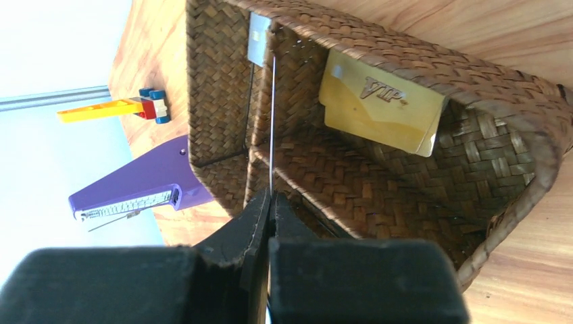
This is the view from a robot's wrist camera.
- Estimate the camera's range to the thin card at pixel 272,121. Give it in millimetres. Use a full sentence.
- From where the picture was taken, the thin card at pixel 272,121 is about 196 mm away.
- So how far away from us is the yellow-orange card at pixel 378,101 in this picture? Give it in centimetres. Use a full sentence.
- From the lens, the yellow-orange card at pixel 378,101 is about 19.3 cm away.
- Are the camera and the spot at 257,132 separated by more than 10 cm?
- yes
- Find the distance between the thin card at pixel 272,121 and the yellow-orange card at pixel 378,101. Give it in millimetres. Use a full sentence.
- In the real scene, the thin card at pixel 272,121 and the yellow-orange card at pixel 378,101 are separated by 72 mm, point to point.
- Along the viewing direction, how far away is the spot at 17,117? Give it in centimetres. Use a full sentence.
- The spot at 17,117 has a depth from the camera of 81.6 cm.
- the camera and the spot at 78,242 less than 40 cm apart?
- no
